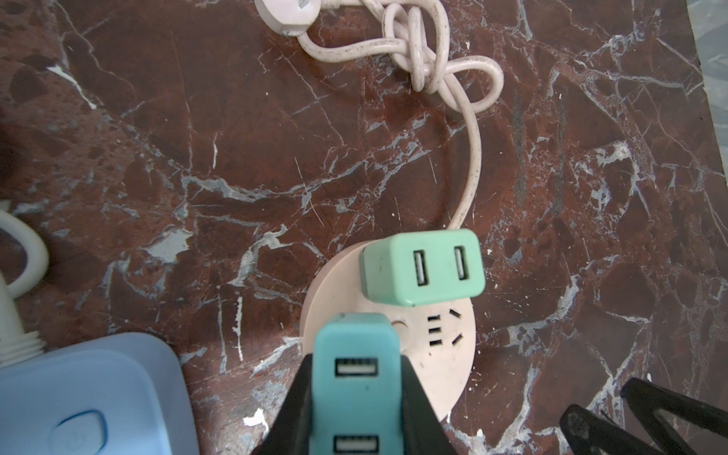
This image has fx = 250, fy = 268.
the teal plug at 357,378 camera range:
73 millimeters
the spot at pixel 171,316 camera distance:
135 millimeters
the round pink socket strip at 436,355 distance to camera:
144 millimeters
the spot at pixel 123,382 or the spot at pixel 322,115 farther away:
The spot at pixel 322,115
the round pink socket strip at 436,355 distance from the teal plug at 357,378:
88 millimeters
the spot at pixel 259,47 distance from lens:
163 millimeters
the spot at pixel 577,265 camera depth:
220 millimeters
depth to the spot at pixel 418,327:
142 millimeters
